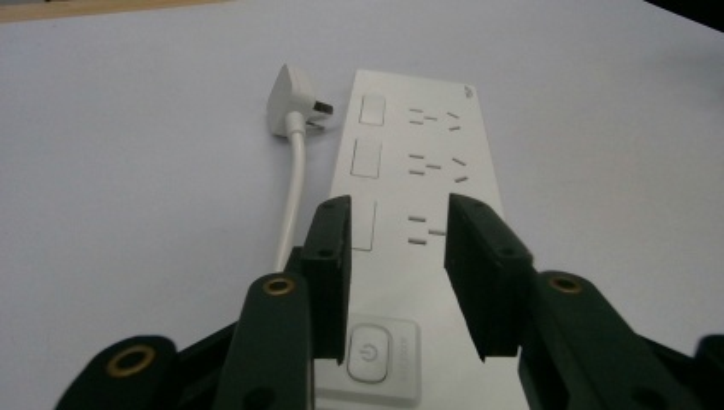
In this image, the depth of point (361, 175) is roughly 18.3cm.
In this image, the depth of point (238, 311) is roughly 15.5cm.
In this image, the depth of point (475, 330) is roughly 8.2cm.
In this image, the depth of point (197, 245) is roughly 17.4cm.
